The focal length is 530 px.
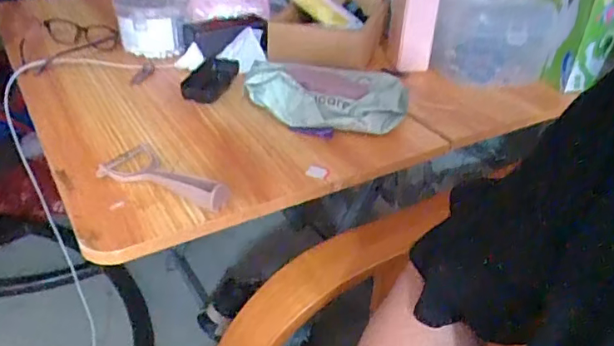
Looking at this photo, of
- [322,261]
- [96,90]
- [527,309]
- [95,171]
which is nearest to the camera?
[527,309]

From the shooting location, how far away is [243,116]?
0.658 meters

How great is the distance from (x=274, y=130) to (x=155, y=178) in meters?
0.165

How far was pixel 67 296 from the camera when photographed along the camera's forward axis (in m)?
1.290

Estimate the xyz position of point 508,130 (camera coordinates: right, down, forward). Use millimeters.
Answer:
(265, -55, 690)

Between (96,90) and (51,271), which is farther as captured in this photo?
(51,271)

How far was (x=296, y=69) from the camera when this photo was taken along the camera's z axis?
696 mm

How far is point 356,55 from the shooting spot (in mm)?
824

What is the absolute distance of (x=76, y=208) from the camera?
1.663ft

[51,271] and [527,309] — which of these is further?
[51,271]

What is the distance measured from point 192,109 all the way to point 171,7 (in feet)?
0.797

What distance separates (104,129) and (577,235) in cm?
52.3

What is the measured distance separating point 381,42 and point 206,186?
16.98 inches

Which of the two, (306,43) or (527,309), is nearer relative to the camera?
(527,309)

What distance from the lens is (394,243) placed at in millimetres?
634

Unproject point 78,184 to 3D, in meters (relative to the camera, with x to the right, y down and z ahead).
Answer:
(-0.233, 0.011, 0.536)

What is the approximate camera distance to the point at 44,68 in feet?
2.510

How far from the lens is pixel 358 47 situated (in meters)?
0.815

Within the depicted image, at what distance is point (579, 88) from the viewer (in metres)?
0.765

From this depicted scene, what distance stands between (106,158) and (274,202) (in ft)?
0.662

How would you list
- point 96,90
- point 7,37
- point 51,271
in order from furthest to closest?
point 51,271 > point 7,37 > point 96,90

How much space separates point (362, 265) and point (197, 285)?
67.6 centimetres

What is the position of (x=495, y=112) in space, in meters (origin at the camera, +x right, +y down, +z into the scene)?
(0.255, -0.082, 0.711)
